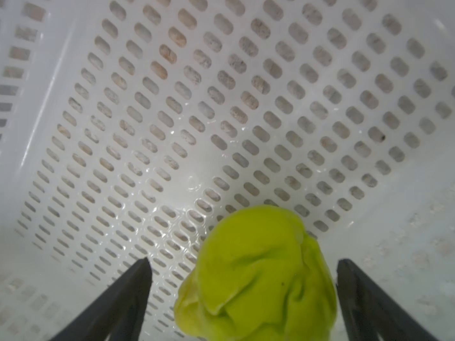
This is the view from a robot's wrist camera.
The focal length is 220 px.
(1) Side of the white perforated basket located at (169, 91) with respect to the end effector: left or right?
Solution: Hmm, left.
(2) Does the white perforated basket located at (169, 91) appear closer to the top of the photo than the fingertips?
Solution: Yes.
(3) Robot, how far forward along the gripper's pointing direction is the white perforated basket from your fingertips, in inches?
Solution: Roughly 2.6 inches ahead of the tips.
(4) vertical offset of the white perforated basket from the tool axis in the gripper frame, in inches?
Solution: About 2.3 inches up.
